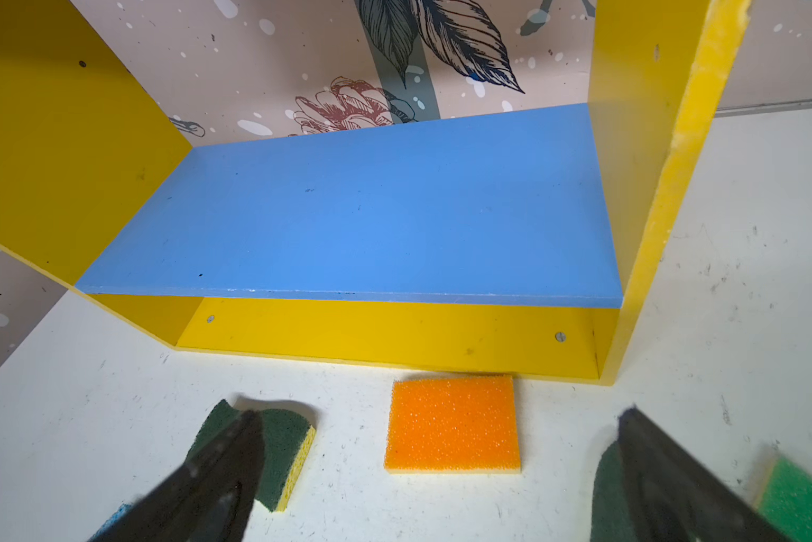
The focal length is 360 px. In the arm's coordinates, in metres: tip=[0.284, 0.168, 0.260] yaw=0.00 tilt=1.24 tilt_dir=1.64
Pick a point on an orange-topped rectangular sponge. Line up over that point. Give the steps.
Orange-topped rectangular sponge: at (451, 416)
Going straight down, the gripper lands at: (508, 535)
Error right in the image ≈ -0.039 m
Error up in the image ≈ 0.075 m
Image right, in the arm's axes = (cos(yaw), sin(yaw)) = (cos(0.00), sin(0.00)) = (1.000, 0.000)
Image up, in the arm's axes = (-sin(yaw), cos(yaw)) = (0.000, 1.000)
Move = error right * image right + error up * image up = -0.039 * (1.000, 0.000) + 0.075 * (0.000, 1.000) = (-0.039, 0.075) m
Target = tip + move = (0.284, 0.168) + (-0.039, 0.075) = (0.245, 0.243) m
Distance to move = sqrt((-0.039)^2 + 0.075^2) = 0.085 m
Lined up to begin with (within 0.02 m)? 0.085 >= 0.02, so no
